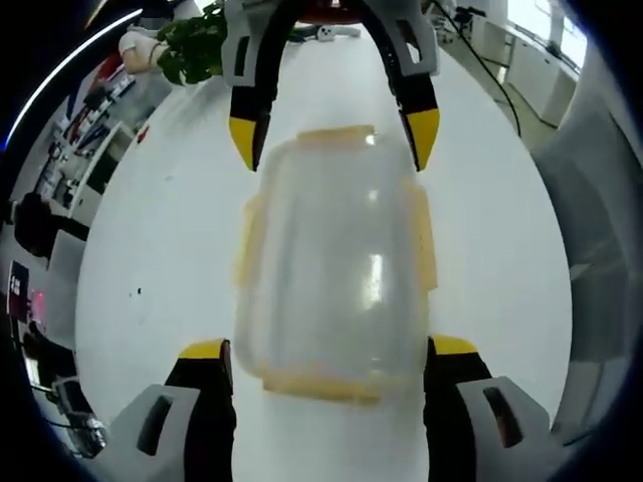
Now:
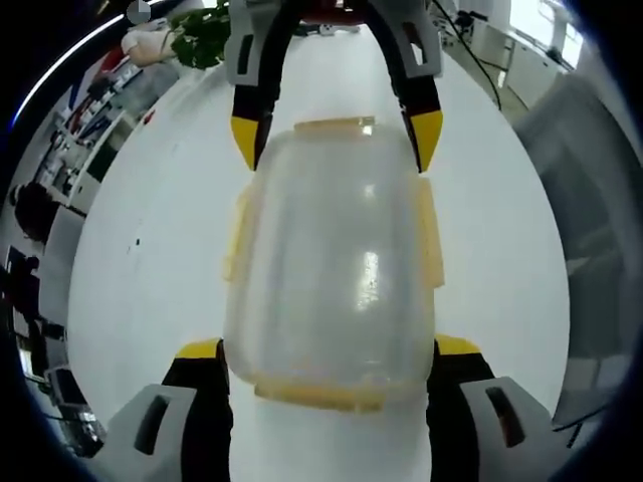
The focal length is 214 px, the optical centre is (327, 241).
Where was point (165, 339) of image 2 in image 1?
hidden
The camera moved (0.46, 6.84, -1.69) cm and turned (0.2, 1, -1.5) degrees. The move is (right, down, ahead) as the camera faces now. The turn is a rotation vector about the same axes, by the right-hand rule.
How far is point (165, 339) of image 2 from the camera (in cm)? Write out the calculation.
Match in image 1: hidden, so can't triangulate
Estimated depth: about 17.5 cm
